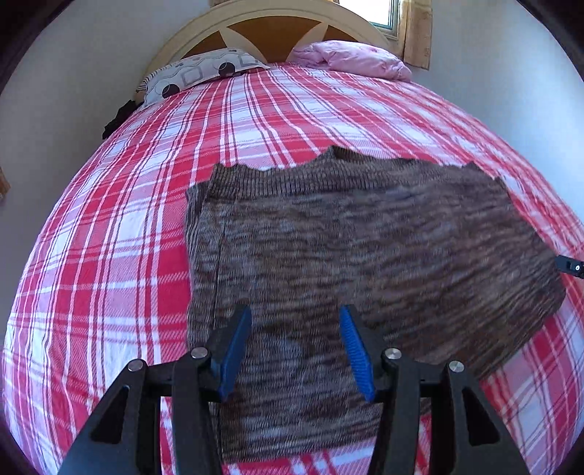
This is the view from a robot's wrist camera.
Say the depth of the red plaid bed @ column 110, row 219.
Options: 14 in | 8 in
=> 8 in
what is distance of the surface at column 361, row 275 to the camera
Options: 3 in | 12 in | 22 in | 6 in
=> 6 in
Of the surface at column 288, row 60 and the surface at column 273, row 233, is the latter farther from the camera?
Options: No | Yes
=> No
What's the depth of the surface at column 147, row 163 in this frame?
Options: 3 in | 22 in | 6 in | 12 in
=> 12 in
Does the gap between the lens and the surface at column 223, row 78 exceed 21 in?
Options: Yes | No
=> Yes
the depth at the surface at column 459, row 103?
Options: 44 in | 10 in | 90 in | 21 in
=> 44 in
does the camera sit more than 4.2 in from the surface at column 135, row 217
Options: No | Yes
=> Yes
